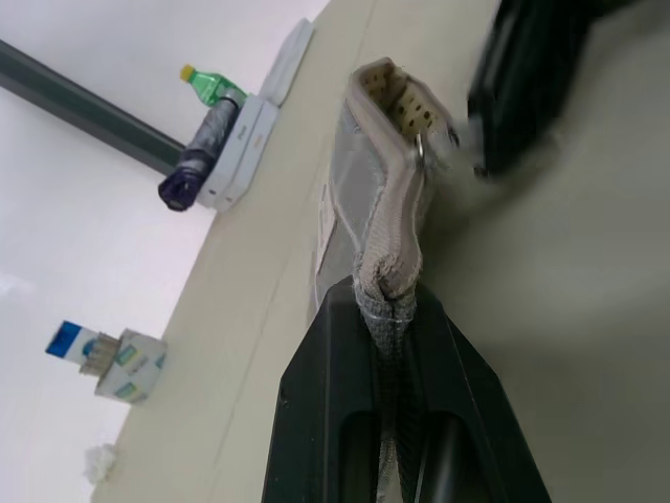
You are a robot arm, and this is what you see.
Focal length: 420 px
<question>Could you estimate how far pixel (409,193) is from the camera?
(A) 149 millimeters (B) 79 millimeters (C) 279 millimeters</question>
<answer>(B) 79 millimeters</answer>
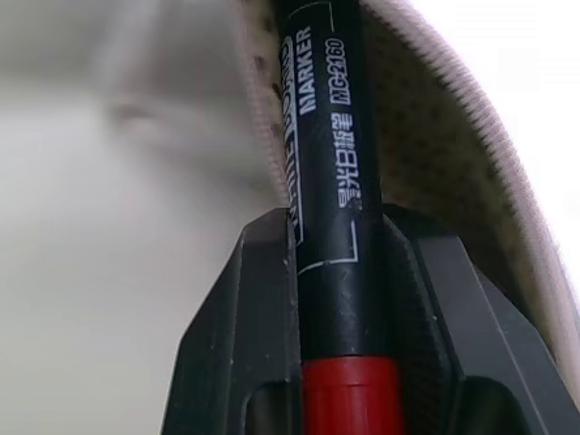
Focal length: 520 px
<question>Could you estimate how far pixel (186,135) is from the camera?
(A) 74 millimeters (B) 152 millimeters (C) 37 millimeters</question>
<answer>(B) 152 millimeters</answer>
